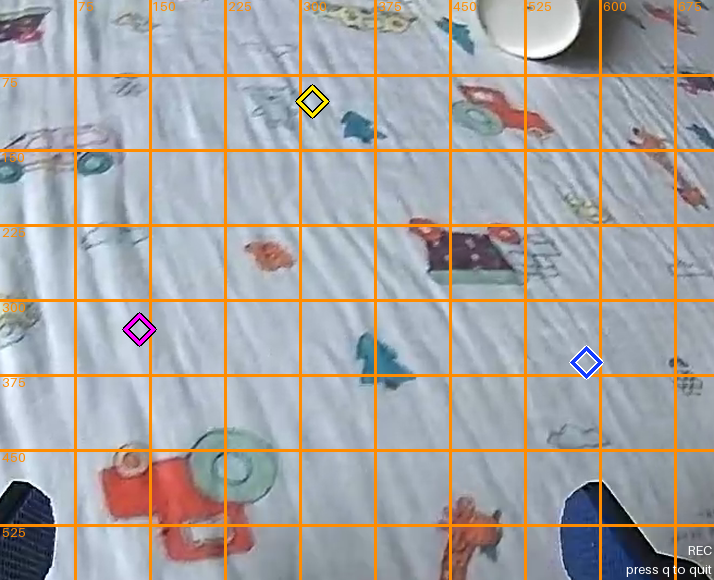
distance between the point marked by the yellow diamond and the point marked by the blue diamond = 14 cm
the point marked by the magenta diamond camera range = 19 cm
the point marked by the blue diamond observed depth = 22 cm
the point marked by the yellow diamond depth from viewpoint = 26 cm
